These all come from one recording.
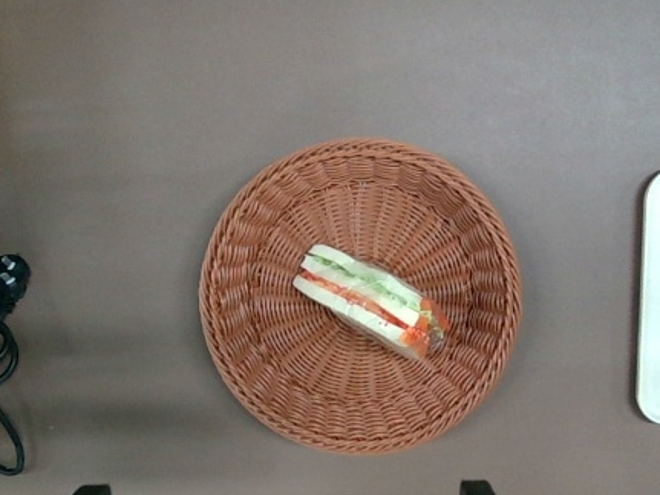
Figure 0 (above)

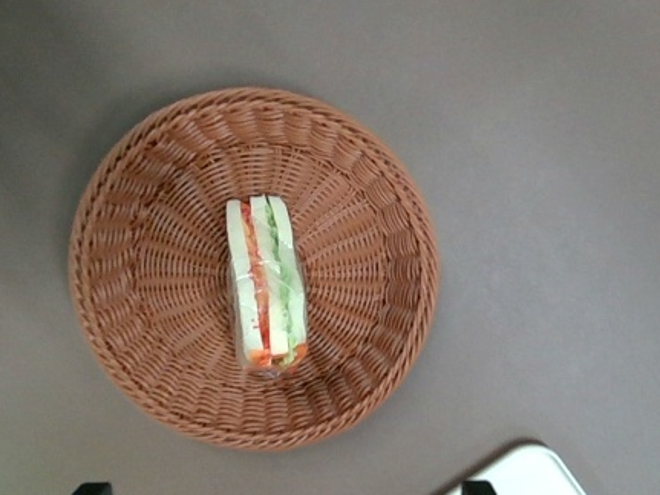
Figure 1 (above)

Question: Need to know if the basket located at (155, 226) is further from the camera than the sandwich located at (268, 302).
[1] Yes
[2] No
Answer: [1] Yes

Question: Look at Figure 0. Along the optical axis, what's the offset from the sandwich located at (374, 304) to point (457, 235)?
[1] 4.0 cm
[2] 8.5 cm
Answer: [2] 8.5 cm

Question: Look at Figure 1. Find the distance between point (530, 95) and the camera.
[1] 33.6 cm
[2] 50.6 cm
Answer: [2] 50.6 cm

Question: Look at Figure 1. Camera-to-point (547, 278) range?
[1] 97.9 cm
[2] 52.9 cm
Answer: [2] 52.9 cm

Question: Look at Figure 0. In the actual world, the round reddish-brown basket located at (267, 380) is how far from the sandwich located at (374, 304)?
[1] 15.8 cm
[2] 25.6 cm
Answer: [1] 15.8 cm

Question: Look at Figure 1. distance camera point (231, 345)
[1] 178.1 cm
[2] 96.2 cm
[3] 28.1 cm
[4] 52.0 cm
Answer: [4] 52.0 cm

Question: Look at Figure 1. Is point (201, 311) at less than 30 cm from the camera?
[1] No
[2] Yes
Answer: [1] No

